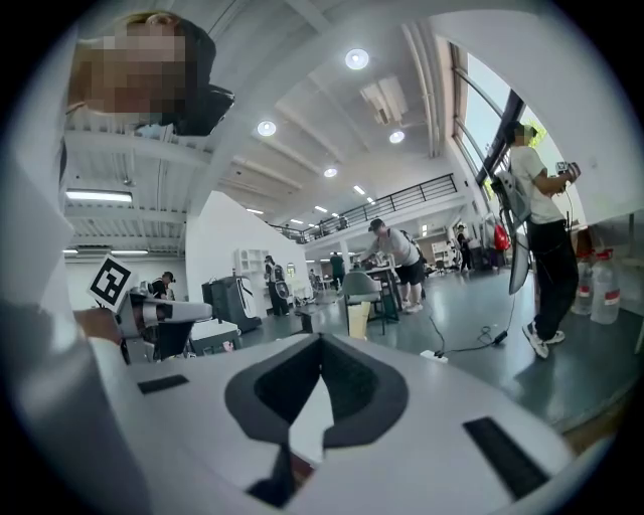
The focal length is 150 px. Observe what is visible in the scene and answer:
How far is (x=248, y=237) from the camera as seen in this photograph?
4198mm

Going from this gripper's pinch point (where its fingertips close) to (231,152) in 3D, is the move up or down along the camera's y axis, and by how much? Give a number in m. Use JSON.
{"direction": "up", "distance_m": 1.336}

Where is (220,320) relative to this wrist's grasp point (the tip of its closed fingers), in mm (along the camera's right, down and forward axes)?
(-1095, 594, 1268)

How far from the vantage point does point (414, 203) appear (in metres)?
5.34

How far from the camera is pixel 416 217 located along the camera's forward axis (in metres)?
5.21

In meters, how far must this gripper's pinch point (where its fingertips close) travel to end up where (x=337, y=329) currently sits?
2.24

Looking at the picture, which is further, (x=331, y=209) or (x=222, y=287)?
(x=331, y=209)

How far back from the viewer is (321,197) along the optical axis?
25.477 ft

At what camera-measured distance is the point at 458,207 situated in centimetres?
457.5

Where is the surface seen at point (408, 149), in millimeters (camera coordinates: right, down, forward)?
(3628, -4788, 5219)

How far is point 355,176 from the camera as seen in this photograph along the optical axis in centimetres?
669.2

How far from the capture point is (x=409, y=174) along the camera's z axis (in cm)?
537.3

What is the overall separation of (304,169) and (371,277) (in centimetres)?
691.3

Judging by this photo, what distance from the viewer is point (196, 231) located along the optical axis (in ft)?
8.32

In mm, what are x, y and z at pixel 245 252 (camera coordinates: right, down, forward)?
(-2203, -190, 3942)

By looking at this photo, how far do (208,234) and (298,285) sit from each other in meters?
3.15

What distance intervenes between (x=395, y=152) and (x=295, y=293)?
7.17m

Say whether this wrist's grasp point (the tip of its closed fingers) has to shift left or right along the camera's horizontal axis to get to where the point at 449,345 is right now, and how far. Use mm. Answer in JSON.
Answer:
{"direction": "right", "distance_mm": 1094}

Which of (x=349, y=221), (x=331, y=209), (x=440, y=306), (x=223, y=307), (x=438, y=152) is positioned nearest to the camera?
(x=440, y=306)

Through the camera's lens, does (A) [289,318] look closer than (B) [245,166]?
Yes

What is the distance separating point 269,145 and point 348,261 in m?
6.01

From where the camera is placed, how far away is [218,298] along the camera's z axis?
2.41 metres

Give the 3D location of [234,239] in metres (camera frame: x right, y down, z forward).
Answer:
(-2.457, -0.549, 3.812)

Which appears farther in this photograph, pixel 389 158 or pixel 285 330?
pixel 389 158

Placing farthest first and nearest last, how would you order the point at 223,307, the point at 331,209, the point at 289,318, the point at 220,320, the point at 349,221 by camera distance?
the point at 331,209, the point at 349,221, the point at 289,318, the point at 223,307, the point at 220,320

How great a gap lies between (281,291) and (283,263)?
4.792ft

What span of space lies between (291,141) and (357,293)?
640.7cm
